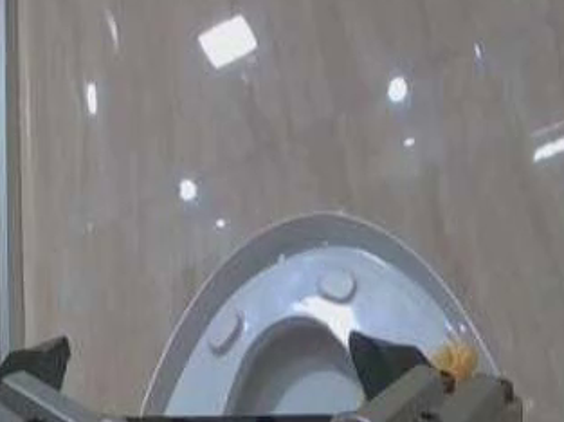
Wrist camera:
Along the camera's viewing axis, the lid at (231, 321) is 65 centimeters out.
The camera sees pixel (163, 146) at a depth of 107 centimeters.
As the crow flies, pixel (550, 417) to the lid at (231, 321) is 40 centimeters.
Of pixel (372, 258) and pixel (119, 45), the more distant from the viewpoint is pixel (119, 45).
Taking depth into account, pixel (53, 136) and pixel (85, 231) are 20 centimeters apart.
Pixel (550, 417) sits 76 centimeters from the camera.
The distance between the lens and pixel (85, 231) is 108 centimeters.
